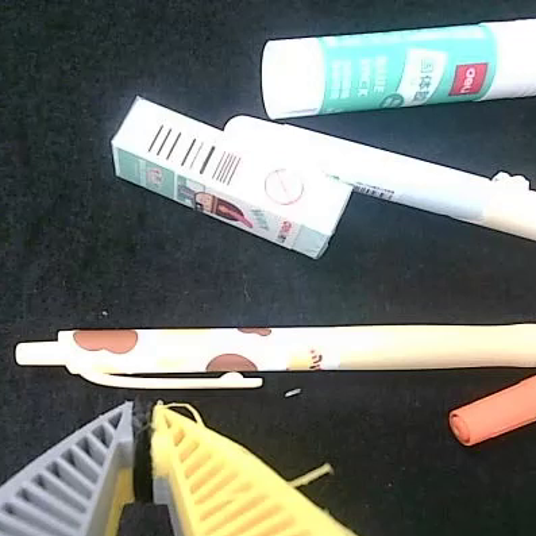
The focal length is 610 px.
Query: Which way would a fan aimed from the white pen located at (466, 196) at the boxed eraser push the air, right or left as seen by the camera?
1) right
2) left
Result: 2)
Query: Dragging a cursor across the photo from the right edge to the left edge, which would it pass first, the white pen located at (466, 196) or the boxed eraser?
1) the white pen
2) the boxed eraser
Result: 1)
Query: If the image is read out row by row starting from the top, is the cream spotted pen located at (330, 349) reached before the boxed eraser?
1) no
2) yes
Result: 1)
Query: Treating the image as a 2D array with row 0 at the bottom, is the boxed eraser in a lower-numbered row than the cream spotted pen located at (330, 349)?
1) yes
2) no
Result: 2)
